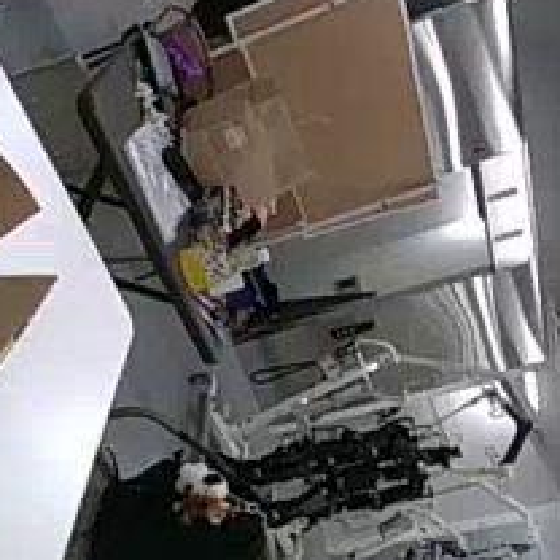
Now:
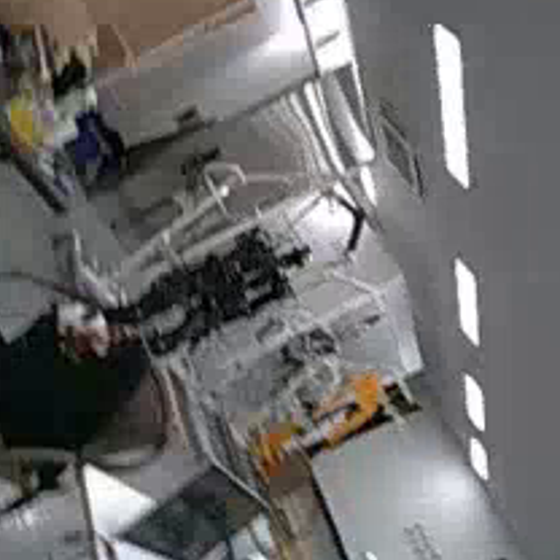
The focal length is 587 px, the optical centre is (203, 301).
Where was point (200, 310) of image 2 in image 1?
[324, 487]
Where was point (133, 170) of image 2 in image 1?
[282, 325]
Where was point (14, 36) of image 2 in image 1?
[204, 191]
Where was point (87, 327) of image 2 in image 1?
[207, 490]
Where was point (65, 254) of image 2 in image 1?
[199, 394]
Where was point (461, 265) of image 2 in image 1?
out of view
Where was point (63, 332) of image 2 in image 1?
[181, 489]
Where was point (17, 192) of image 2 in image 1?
[169, 326]
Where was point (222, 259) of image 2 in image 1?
[359, 438]
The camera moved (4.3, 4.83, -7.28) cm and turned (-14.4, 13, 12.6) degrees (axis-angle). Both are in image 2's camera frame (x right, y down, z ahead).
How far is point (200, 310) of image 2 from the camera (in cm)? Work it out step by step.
Match in image 1: (324, 487)
Lens distortion: small
Corrected for the turn = (324, 487) rotated by (14.4, -13, -12.6) degrees = (207, 317)
Parallax in x = 207 - 200 = 7 px, too small to triangulate
Estimated depth ≈ 340.5 cm
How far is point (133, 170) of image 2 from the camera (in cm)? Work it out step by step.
Match in image 1: (282, 325)
Lens distortion: small
Corrected for the turn = (282, 325) rotated by (14.4, -13, -12.6) degrees = (136, 173)
Parallax in x = 136 - 133 = 3 px, too small to triangulate
Estimated depth ≈ 473.1 cm
